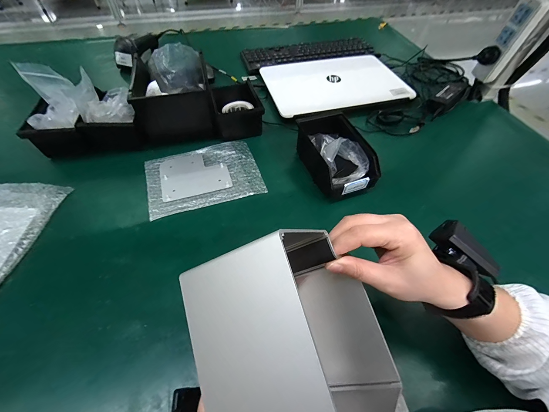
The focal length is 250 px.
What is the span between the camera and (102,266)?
1.318 feet

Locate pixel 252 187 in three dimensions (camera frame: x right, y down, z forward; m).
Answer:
(-0.044, -0.038, 0.500)

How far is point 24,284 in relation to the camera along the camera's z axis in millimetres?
387

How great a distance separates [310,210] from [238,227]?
135mm

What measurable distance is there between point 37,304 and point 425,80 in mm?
1006

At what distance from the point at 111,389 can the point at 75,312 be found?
12.0 cm

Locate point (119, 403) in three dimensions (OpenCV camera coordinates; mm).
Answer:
(-189, 239, 306)

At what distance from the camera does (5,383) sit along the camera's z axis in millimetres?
314

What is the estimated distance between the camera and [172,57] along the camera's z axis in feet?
1.781

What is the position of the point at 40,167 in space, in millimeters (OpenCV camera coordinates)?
(-525, -88, 564)

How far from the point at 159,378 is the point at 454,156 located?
74.6 centimetres

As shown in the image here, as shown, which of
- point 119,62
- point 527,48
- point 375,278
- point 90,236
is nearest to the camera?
point 375,278

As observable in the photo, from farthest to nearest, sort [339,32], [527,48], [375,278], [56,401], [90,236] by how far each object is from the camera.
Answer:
[339,32] > [527,48] > [90,236] > [56,401] > [375,278]

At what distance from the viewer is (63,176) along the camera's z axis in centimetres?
54.8

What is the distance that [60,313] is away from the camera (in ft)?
1.177

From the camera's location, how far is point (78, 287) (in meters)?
0.380

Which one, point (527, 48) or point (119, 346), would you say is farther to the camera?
point (527, 48)

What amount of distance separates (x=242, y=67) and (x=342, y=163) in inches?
19.46

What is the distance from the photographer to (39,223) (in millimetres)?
439

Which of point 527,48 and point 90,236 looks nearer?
point 90,236

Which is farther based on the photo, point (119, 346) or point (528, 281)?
point (528, 281)

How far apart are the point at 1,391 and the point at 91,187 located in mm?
331

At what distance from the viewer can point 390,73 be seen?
2.381ft
